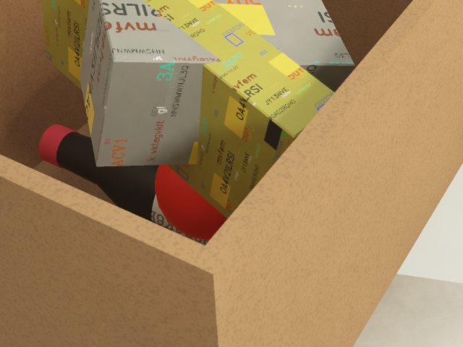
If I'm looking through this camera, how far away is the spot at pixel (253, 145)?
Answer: 37.9 cm.
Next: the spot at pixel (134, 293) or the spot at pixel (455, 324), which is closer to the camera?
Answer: The spot at pixel (134, 293).
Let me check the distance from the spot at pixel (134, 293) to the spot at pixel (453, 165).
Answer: 36.0 cm.
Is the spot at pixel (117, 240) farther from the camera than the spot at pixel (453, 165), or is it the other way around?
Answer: The spot at pixel (453, 165).
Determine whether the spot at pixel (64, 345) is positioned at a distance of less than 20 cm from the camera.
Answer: No.
